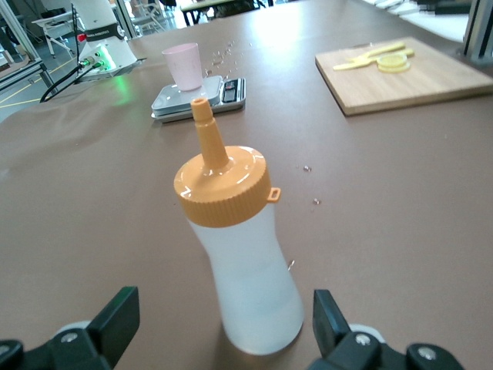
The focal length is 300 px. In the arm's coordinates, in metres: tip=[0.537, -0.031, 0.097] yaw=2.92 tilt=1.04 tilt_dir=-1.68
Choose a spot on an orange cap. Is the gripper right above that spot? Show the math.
Orange cap: pixel (223, 188)
Where the gripper would land: (261, 369)
Offset right in the image: about 0.010 m, ignoring height (the point only appears left of the landing spot because of the viewpoint)
Offset up in the image: about 0.024 m
Image right, in the arm's axes = (cos(yaw), sin(yaw)) = (cos(2.92), sin(2.92)) = (-0.976, 0.220)
Image up, in the arm's axes = (-sin(yaw), cos(yaw)) = (-0.220, -0.976)
Move = offset right * image right + offset up * image up = 0.010 * (-0.976, 0.220) + 0.024 * (-0.220, -0.976) = (-0.015, -0.021) m
New position = tip + move = (0.537, -0.031) + (-0.015, -0.021) = (0.522, -0.052) m
Length of the move = sqrt((-0.015)^2 + (-0.021)^2) = 0.026 m
Lined up (within 0.02 m)? 0.026 >= 0.02, so no
